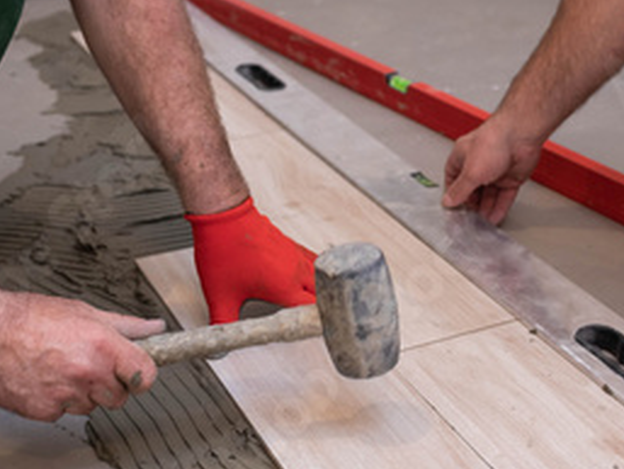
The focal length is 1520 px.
When the level's red frame at (462, 120) and the ceramic tile plank at (367, 455) are compared by camera distance, the farther is the level's red frame.
Between the rubber mallet at (331, 314) and the red work glove at (248, 263), the nearer to the camera turns out to be the rubber mallet.
